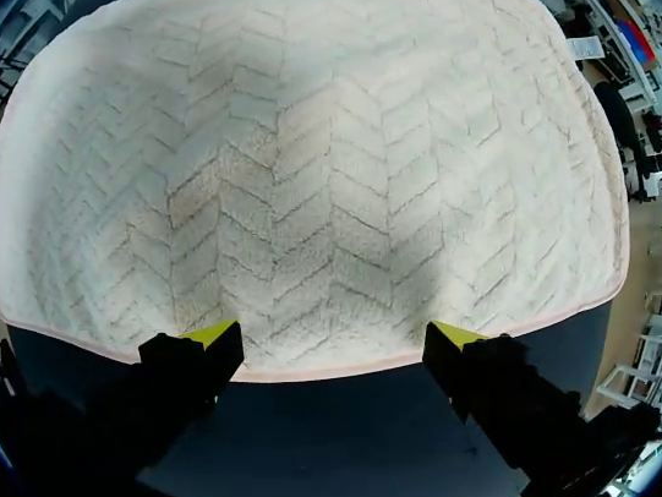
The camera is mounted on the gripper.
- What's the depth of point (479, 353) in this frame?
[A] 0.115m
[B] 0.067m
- [B]
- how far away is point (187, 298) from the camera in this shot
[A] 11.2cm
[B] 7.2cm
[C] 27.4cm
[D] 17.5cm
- [A]
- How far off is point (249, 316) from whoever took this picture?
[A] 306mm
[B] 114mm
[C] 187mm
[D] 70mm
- [B]
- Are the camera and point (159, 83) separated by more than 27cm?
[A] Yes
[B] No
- [B]
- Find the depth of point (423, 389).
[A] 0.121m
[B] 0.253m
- [A]
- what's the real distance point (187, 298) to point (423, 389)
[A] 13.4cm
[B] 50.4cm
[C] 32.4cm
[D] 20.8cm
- [A]
